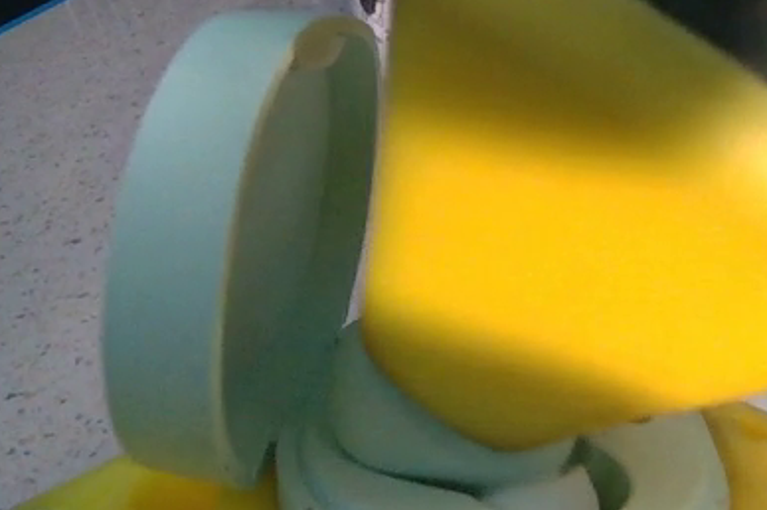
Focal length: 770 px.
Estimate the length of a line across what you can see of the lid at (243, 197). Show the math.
Physical span ≈ 3.5 cm
Edges: (197, 474), (274, 12)
Apparent span = √((274 − 197)² + (474 − 12)²) = 468 px
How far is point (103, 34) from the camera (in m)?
0.488
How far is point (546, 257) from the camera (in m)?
0.041
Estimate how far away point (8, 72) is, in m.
0.456
